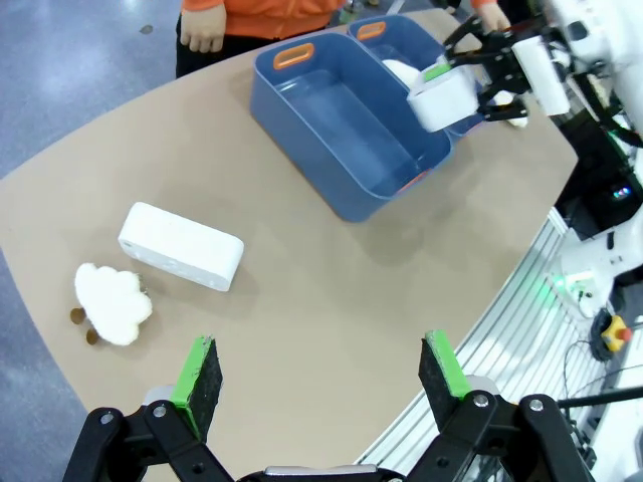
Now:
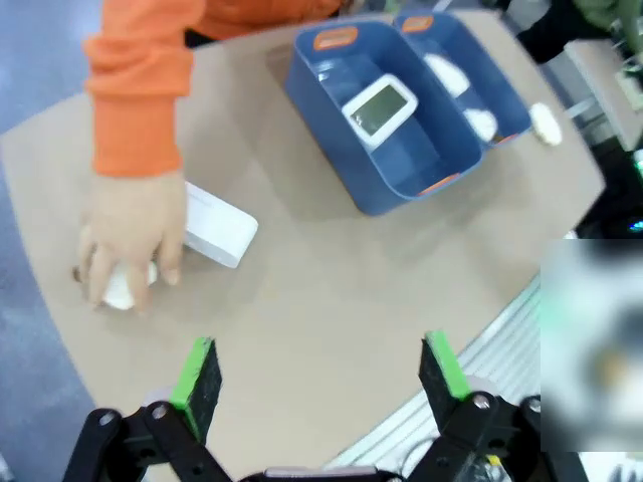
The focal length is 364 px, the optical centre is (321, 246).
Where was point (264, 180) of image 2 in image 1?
[243, 202]
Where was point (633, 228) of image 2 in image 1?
[616, 196]
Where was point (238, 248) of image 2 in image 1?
[227, 270]
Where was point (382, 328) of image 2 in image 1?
[380, 330]
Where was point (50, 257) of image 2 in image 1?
[45, 305]
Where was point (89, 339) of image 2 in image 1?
[94, 381]
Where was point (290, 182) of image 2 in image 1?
[269, 201]
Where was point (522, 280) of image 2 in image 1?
[512, 262]
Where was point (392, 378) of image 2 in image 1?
[398, 377]
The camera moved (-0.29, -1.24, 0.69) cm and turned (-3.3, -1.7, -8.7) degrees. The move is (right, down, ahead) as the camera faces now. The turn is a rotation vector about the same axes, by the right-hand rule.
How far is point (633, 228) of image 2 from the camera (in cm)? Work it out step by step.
In image 1: (616, 196)
Lens distortion: too large to triangulate
Depth ≈ 205.5 cm
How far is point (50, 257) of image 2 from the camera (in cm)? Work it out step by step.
In image 1: (45, 305)
Lens distortion: too large to triangulate
Depth ≈ 35.2 cm
